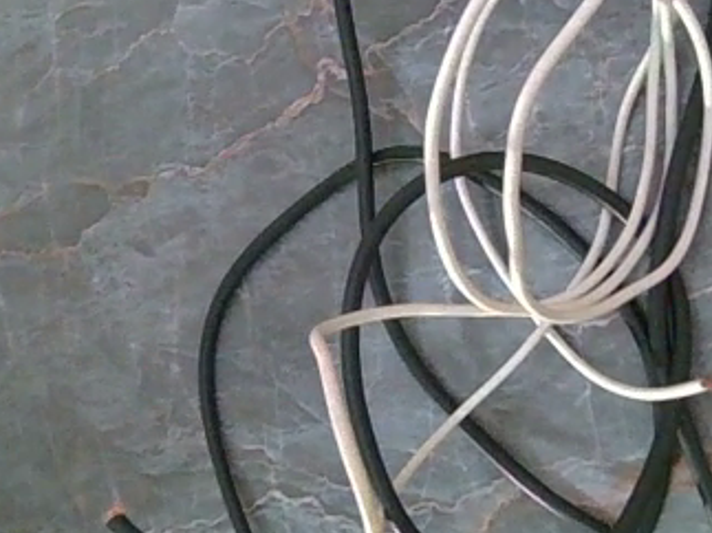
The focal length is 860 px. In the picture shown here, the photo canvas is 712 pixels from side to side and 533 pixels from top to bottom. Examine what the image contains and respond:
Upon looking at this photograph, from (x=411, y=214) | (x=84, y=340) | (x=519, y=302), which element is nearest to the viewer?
(x=519, y=302)

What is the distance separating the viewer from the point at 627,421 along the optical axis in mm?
145

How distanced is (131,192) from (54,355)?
1.87 inches

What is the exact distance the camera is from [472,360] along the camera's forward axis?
0.16 m

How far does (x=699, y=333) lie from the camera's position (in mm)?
139

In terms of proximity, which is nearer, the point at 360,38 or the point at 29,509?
the point at 360,38

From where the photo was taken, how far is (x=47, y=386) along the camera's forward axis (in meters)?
0.23

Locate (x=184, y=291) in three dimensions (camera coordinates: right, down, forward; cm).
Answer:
(-3.9, 0.6, 20.3)

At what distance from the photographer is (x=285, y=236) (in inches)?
7.40

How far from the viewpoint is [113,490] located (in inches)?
8.34

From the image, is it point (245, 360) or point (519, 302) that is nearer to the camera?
point (519, 302)

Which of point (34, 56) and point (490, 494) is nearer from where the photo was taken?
point (490, 494)

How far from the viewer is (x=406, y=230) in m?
0.17

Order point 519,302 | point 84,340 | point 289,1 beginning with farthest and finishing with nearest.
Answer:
point 84,340 > point 289,1 > point 519,302

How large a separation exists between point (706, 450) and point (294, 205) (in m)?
0.10

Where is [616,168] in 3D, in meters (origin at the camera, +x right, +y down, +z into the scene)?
(0.046, -0.017, 0.148)

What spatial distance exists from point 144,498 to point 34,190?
0.09 m

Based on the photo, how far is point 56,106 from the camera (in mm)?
231

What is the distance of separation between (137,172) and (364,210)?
0.221 feet

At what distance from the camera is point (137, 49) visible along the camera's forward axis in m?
0.22

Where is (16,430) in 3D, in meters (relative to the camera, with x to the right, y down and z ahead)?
(-0.087, 0.043, 0.232)

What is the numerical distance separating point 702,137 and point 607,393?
0.05m

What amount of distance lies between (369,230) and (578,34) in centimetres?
5.5
